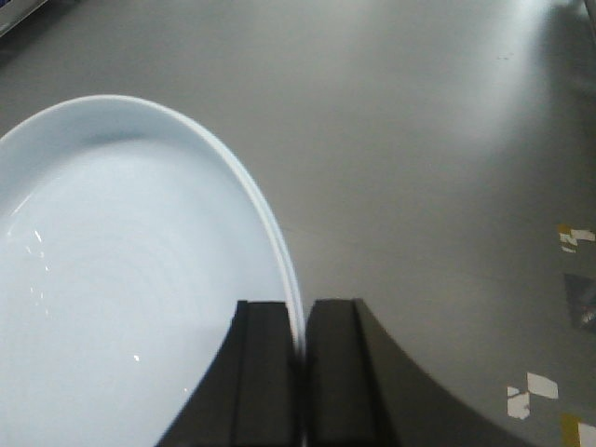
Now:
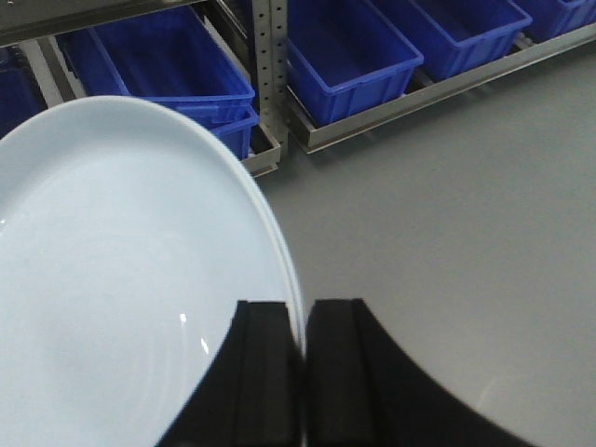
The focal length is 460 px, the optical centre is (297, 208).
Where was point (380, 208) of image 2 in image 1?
[380, 206]
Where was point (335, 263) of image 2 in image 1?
[336, 261]
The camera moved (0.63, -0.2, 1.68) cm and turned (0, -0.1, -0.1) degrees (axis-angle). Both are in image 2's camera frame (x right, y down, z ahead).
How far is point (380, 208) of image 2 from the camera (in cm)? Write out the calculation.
Same point in image 1: (380, 206)
Lens distortion: small
Corrected for the turn = (380, 206) rotated by (0, 0.1, 0.1) degrees = (381, 206)
Parallax in y = 206 - 208 = -2 px, too small to triangulate
Depth by eye ≈ 151.1 cm
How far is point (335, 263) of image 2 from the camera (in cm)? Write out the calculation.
Same point in image 1: (336, 261)
Lens distortion: small
Corrected for the turn = (336, 261) rotated by (0, 0.1, 0.1) degrees = (337, 261)
Parallax in x = 337 - 335 = 2 px, too small to triangulate
Depth by eye ≈ 138.1 cm
